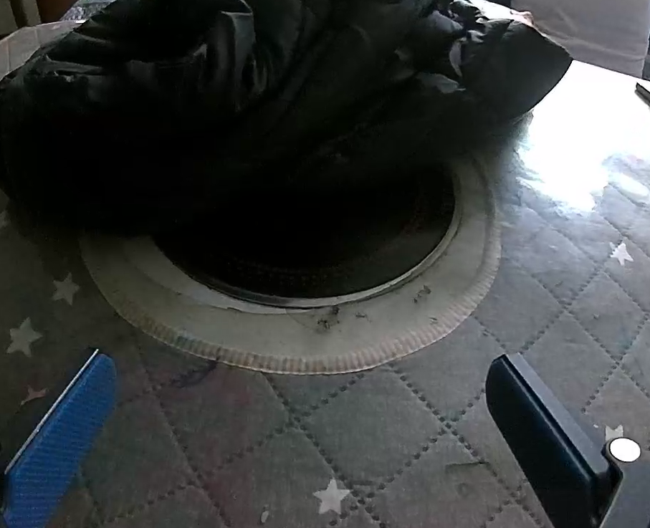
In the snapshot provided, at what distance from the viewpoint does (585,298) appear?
0.223 metres

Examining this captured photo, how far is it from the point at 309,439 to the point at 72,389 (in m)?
0.110

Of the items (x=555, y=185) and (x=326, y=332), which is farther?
(x=555, y=185)

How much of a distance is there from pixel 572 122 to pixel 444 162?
0.581ft

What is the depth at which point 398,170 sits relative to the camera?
0.269 m

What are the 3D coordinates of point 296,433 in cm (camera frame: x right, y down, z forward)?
(-1.1, 7.1, 17.4)

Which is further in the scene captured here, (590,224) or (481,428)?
(590,224)

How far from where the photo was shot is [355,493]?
158mm

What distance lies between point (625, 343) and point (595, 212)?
111 mm

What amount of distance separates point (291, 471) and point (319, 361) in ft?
0.173

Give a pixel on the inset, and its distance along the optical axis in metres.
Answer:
(317, 249), 0.241 metres

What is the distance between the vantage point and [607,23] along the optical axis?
1050mm

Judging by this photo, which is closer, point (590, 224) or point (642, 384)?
point (642, 384)

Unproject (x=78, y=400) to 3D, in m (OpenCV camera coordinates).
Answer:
(-0.055, 0.032, 0.085)

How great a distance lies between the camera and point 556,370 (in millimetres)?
194

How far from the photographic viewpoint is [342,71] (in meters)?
0.206

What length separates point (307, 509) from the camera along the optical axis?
6.03 inches

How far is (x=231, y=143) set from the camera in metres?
0.199
